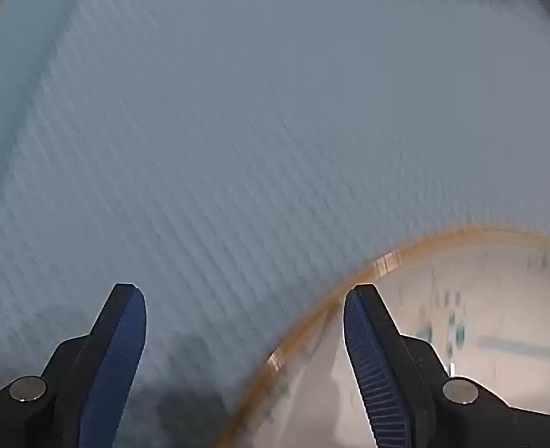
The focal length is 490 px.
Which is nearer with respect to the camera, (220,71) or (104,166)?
(104,166)

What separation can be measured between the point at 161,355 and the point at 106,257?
0.035 m

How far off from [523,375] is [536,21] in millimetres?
217

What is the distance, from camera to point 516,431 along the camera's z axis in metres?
0.069

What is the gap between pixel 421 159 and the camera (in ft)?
0.630

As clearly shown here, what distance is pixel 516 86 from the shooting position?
0.738 feet

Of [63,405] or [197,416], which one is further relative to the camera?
[197,416]

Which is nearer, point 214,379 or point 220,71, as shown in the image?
point 214,379

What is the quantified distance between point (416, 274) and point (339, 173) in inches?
2.26

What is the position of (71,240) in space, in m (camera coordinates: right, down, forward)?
(-0.064, 0.006, 0.145)

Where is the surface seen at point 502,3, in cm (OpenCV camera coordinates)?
(14.1, -12.8, 24.9)

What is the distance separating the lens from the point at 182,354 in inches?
5.64

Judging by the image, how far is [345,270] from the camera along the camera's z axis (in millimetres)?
167

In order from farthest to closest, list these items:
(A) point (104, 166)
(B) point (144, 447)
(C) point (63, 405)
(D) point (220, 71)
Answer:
1. (D) point (220, 71)
2. (A) point (104, 166)
3. (B) point (144, 447)
4. (C) point (63, 405)

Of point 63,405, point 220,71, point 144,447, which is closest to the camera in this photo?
point 63,405

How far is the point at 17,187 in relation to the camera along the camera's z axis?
0.145m

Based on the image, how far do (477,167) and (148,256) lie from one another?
14.2cm

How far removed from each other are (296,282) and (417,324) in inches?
1.69

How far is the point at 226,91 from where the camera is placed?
0.179 m

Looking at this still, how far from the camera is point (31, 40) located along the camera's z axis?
162 millimetres

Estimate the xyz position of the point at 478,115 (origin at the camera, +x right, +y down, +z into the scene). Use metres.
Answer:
(0.096, -0.048, 0.209)

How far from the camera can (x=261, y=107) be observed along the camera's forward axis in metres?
0.180

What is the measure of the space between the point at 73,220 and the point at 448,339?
0.129m
